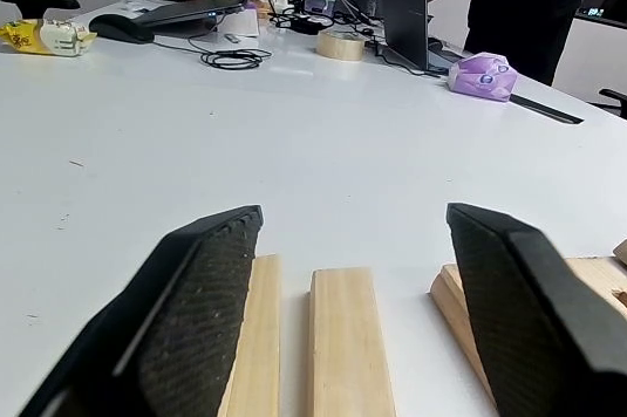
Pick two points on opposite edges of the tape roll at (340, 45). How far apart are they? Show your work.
Real size ≈ 10.8 cm
Edge pixels: (317, 43), (363, 48)
Apparent size = sqrt((363 - 317)^2 + (48 - 43)^2) = 46 px
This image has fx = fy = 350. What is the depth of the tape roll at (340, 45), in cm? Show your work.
Depth = focal length * real size / apparent size = 350 * 10.8 / 46 = 82.2 cm
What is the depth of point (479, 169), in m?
0.414
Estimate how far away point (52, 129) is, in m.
0.317
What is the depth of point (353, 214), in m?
0.289
